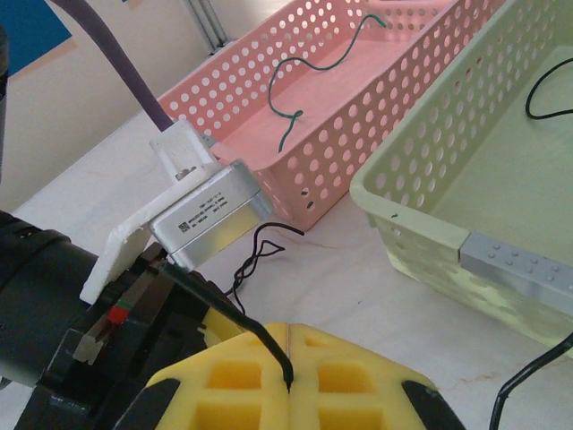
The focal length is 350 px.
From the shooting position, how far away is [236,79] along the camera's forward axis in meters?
0.399

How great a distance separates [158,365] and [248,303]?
13.4 centimetres

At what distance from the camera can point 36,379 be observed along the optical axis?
0.129 metres

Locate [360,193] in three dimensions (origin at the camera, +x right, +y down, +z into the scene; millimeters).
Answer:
(38, -10, 176)

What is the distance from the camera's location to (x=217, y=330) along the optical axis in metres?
0.172

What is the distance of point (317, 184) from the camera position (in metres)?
0.261

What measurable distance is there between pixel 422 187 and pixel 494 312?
0.086 meters

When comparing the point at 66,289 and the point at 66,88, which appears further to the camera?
the point at 66,88

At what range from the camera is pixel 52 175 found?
62.3 cm

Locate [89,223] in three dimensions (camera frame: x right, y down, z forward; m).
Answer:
(-0.233, 0.010, 0.417)

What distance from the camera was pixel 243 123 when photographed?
1.379 feet

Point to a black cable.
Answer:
(225,309)

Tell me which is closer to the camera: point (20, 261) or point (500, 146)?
point (20, 261)

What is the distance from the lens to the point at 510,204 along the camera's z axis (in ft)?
0.753

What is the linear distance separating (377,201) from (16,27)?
63.5 cm

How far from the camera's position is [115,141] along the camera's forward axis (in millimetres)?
546

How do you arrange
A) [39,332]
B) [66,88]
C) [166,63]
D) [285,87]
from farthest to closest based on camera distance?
[166,63]
[66,88]
[285,87]
[39,332]

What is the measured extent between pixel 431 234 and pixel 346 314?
9.9cm
